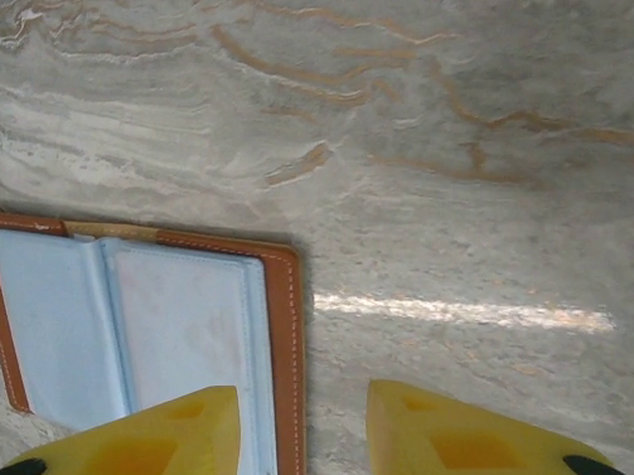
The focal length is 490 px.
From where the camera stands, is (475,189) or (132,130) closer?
(475,189)

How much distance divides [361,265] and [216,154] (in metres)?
0.060

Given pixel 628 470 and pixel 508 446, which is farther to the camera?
pixel 628 470

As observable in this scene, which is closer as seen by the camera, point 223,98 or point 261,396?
point 223,98

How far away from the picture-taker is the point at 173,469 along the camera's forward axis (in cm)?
6.2

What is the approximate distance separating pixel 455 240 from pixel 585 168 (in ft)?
0.125

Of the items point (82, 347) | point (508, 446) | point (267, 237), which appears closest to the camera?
point (508, 446)

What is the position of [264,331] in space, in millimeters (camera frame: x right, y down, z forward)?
(-18, 32, 169)

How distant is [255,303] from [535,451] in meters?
0.112

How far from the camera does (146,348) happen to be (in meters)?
0.190

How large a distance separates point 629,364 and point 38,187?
217mm

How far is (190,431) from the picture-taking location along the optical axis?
0.072 m

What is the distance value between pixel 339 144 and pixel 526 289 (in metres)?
0.068

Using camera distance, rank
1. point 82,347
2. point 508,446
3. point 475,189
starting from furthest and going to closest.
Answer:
point 82,347 → point 475,189 → point 508,446

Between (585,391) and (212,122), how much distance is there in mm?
140

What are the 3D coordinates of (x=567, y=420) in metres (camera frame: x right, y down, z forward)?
(0.075, 0.055, 0.151)

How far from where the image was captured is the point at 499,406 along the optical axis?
6.21 inches

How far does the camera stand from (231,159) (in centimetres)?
16.2

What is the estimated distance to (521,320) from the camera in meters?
0.146

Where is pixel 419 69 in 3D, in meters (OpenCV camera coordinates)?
(0.027, -0.045, 0.132)

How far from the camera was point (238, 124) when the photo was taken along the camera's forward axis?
0.513ft

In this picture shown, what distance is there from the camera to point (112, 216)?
18.9cm

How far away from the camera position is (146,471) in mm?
72
